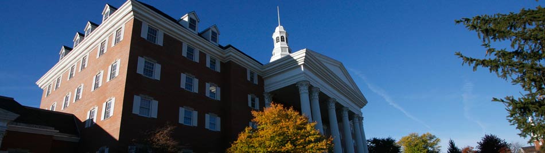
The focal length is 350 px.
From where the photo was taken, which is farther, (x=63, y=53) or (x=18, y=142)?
(x=63, y=53)

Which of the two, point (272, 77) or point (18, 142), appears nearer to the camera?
point (18, 142)

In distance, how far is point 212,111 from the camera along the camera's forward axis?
3142 centimetres

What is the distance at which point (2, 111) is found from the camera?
19875 mm

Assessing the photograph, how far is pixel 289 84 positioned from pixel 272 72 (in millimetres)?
2889

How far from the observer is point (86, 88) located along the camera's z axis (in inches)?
1181

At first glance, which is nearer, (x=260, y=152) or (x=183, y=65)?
(x=260, y=152)

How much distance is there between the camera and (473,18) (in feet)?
66.8

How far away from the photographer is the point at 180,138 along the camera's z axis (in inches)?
1060

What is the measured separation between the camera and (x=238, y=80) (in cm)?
3481

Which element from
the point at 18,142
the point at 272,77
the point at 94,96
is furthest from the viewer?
the point at 272,77

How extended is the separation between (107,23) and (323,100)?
25772 millimetres

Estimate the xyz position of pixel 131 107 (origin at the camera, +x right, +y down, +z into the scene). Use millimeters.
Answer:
(-9812, 2130, 24188)

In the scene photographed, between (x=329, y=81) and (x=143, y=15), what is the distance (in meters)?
22.8

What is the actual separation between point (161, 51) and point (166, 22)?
2643 millimetres

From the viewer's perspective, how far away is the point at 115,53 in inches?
1082

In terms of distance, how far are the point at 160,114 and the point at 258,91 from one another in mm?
13298

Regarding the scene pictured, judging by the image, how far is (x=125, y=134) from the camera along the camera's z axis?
23.2 metres

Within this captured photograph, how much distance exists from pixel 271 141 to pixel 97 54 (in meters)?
17.5

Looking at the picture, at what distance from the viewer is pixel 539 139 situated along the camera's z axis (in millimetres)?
17188

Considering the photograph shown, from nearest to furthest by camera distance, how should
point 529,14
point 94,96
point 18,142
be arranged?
1. point 529,14
2. point 18,142
3. point 94,96

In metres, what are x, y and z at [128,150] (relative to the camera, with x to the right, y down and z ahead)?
(-9.48, 4.88, 22.91)

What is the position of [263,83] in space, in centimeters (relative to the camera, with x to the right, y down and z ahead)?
(-106, 74, 3897)
